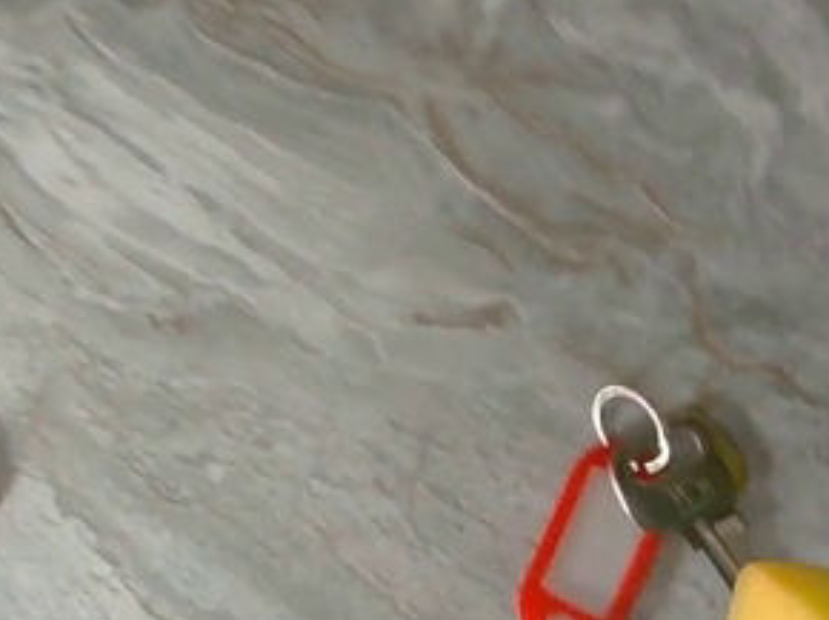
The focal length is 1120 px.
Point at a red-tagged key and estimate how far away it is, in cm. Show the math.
Pixel: (596, 558)
Endpoints: (545, 535), (644, 579)
Apparent size = sqrt((644 - 545)^2 + (579 - 535)^2) = 108 px
Physical size ≈ 2.1 cm
Distance from the camera = focal length * physical size / apparent size = 1120 * 2.1 / 108 = 21.8 cm
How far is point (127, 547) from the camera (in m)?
0.297
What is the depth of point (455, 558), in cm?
25.2
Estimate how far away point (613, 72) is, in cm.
23.5
